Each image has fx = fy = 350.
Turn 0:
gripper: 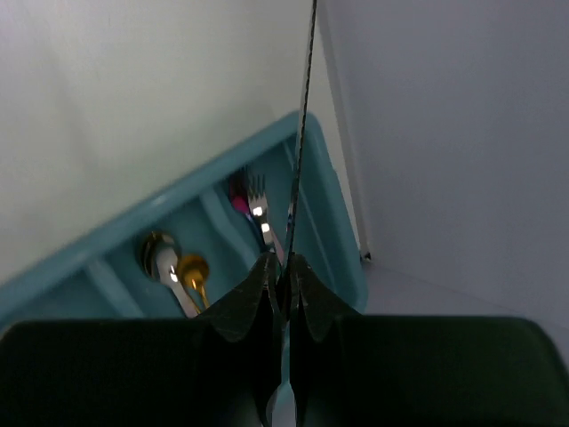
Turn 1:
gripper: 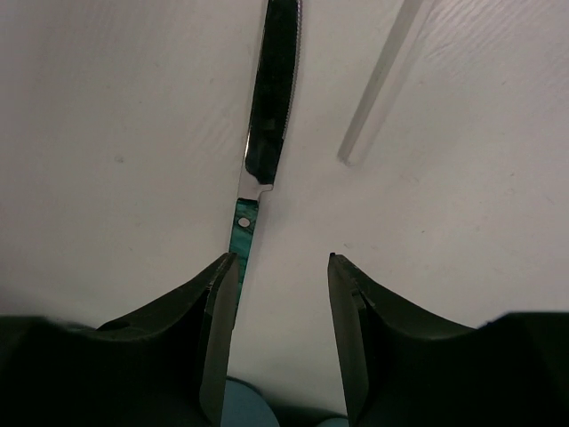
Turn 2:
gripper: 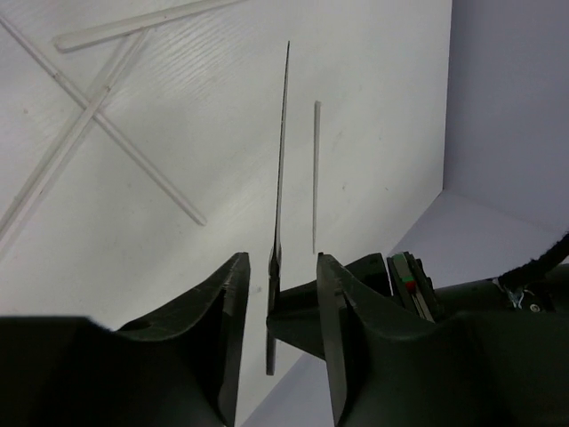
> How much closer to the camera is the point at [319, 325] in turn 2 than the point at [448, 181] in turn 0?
10.6 in
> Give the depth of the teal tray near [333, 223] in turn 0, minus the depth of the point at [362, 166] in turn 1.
10.3 in
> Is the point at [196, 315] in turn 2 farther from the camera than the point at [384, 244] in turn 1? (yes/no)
no
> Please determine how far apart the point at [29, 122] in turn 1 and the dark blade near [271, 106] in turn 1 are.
4.6 in
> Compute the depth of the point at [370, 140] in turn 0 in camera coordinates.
21.1 in
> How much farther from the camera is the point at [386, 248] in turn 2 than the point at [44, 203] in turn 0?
16.8 in
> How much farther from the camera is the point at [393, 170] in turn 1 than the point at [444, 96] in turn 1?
0.9 in
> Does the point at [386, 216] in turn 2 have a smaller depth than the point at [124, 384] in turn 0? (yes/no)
no
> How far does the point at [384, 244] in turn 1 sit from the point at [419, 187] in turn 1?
1.6 in
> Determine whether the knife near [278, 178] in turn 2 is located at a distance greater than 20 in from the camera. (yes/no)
no
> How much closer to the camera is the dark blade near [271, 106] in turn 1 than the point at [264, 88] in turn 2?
7.3 in
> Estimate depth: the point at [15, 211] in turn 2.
9.3 in
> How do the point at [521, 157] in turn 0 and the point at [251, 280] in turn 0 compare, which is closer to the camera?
the point at [251, 280] in turn 0
